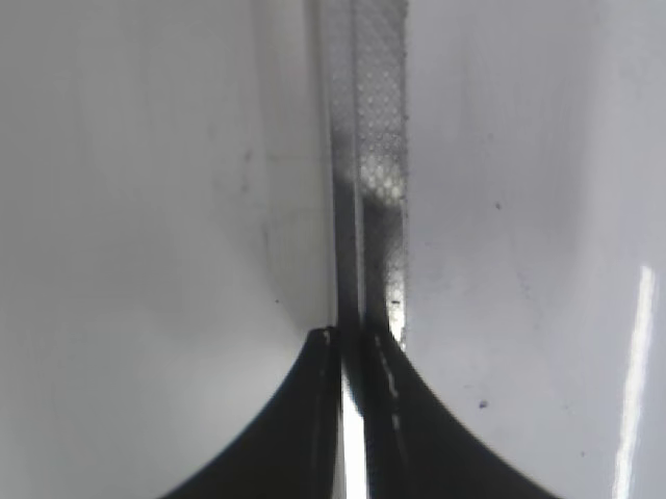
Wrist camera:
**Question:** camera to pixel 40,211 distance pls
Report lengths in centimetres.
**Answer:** The depth is 11.0 centimetres.

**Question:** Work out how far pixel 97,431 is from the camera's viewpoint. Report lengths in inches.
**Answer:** I'd estimate 5.0 inches.

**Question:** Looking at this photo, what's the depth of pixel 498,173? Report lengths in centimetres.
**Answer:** It's about 10.6 centimetres away.

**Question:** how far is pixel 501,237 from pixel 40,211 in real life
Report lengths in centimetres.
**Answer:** roughly 9.9 centimetres

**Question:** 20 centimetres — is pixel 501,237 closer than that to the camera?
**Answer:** yes

